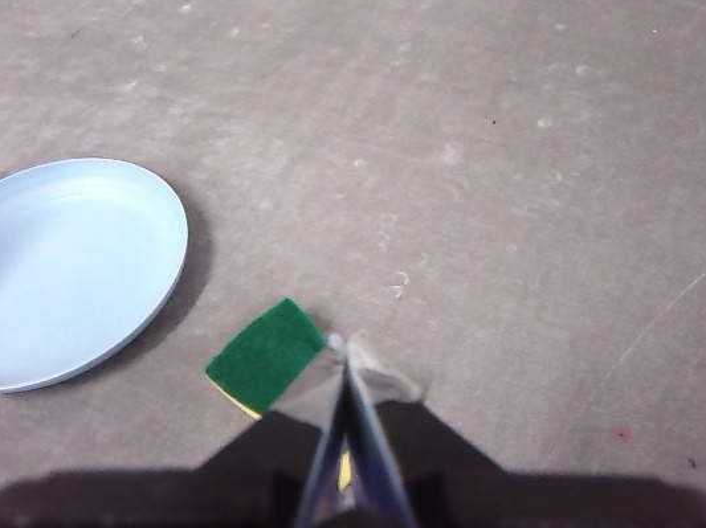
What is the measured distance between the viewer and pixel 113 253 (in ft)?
1.46

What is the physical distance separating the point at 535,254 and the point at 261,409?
0.22 metres

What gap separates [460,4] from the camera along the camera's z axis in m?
0.63

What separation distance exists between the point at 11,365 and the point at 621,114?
506mm

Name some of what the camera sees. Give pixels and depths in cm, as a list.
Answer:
- cloth (266, 353): 35.0 cm

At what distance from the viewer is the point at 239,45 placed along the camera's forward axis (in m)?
0.61

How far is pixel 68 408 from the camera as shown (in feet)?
1.24

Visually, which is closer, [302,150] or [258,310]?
[258,310]

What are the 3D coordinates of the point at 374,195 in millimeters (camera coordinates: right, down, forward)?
(17, -55, 472)

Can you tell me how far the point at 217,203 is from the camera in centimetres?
47.8

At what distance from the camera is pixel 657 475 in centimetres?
33.2

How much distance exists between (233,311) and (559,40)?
41.6 cm

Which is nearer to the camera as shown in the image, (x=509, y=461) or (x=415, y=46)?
(x=509, y=461)

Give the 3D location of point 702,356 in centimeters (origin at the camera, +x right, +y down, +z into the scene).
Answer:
(21.4, 5.7, 37.2)

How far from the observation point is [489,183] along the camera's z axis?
47.2 centimetres

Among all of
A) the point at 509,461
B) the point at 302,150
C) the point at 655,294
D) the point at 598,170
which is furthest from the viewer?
the point at 302,150

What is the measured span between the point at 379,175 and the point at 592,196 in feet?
0.54

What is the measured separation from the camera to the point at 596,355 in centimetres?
37.7
